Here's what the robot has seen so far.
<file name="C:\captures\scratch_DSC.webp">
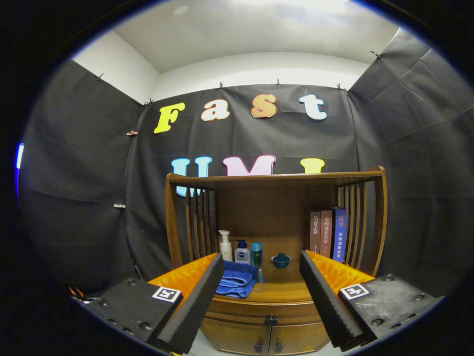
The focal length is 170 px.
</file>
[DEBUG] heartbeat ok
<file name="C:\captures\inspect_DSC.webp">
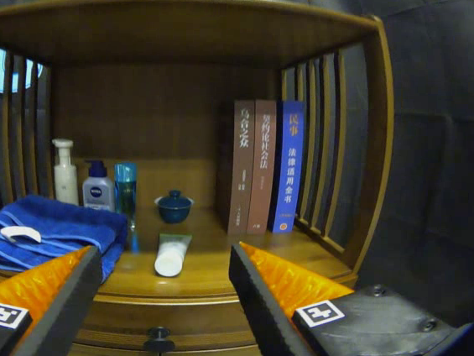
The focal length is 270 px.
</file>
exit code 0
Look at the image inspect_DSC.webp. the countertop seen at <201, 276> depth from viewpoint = 34.9 cm
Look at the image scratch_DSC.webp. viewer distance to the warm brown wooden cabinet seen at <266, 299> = 32.5 cm
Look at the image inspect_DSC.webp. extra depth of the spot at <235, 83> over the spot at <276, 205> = 9.8 cm
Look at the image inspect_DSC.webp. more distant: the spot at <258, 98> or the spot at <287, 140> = The spot at <258, 98>
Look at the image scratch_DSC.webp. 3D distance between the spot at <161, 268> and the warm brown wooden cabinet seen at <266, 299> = 109.4 cm
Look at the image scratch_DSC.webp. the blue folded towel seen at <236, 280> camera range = 38.5 cm
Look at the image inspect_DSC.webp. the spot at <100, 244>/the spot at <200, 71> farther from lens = The spot at <200, 71>
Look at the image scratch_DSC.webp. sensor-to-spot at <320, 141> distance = 105.6 cm
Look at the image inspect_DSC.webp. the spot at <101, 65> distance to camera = 50.0 cm
